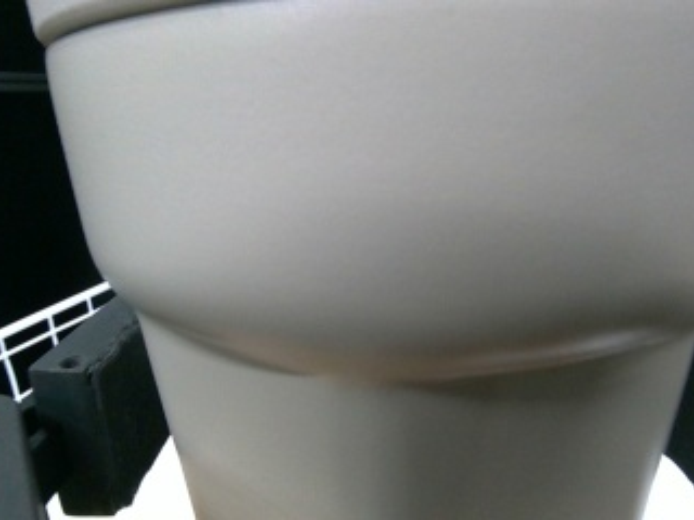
Input: How much more depth does the point at (1, 139) have than the point at (113, 434), in cm?
Output: about 89 cm
Input: Need depth of the point at (79, 425) from the camera. In cm, please.
Output: about 7 cm
Input: Tell me whether the point at (109, 421) is closer to the camera than the point at (29, 109). (yes/no)
Output: yes
Input: Depth reading at the point at (87, 421), in cm?
Output: about 7 cm
